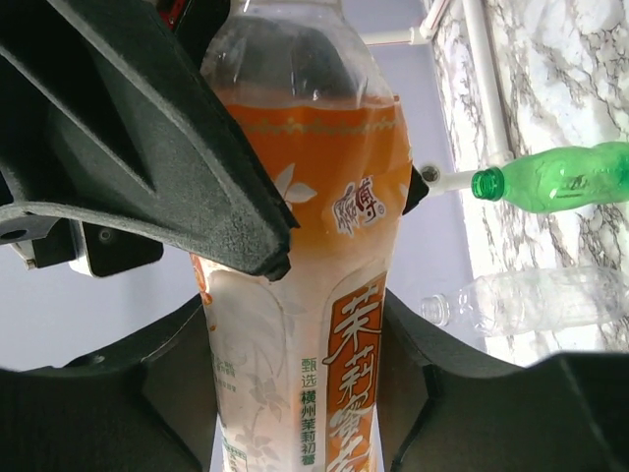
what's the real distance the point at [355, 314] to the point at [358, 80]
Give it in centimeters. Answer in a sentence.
The real-world distance between the point at [355, 314] and the point at [358, 80] is approximately 5.7 cm.
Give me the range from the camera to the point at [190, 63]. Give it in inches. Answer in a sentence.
The point at [190, 63] sits 2.9 in from the camera.
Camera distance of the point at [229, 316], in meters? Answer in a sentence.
The z-distance from the camera to the point at [229, 316] is 0.101 m.
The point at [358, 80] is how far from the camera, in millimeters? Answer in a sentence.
From the viewpoint of this photo, the point at [358, 80] is 86 mm away.
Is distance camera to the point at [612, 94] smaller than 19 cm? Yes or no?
No
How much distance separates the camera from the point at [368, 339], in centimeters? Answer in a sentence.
Looking through the camera, the point at [368, 339] is about 10.7 cm away.
